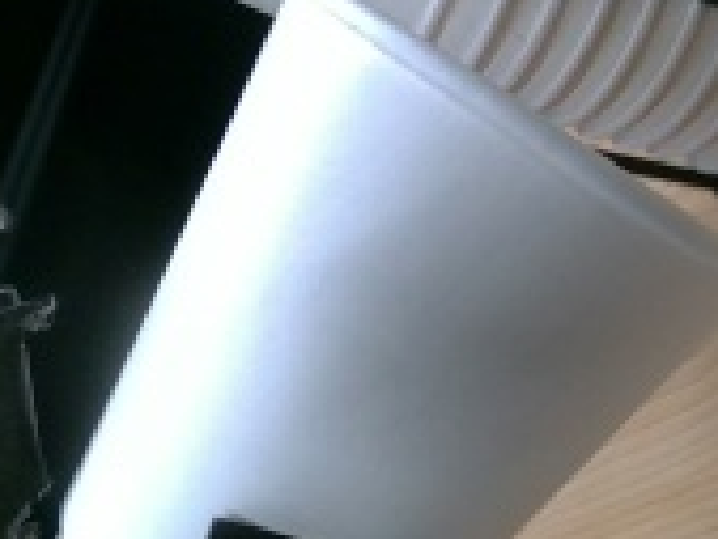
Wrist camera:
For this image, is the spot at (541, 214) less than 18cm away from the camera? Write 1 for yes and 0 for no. 1
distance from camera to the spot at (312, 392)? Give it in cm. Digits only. 12.1
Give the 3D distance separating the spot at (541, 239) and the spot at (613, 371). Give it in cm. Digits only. 2.5
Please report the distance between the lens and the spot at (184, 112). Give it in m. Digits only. 1.359
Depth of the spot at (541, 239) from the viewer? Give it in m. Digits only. 0.109
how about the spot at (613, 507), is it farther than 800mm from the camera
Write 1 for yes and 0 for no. 0
